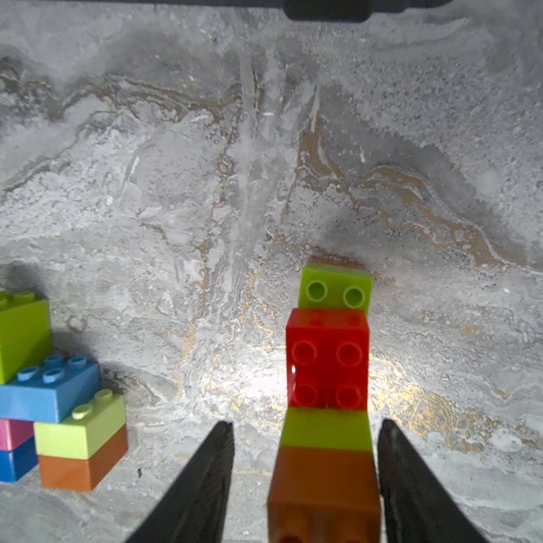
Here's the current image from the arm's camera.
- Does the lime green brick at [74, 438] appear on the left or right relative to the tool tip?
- Hmm, left.
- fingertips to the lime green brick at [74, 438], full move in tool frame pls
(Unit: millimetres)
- Go 129 millimetres to the left, 66 millimetres down and 46 millimetres forward.
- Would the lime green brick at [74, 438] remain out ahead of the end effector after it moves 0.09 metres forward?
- no
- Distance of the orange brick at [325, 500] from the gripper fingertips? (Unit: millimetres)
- I'd put it at 18 millimetres.
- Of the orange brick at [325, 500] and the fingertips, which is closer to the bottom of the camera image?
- The orange brick at [325, 500] is nearer the bottom of the camera image than the fingertips.
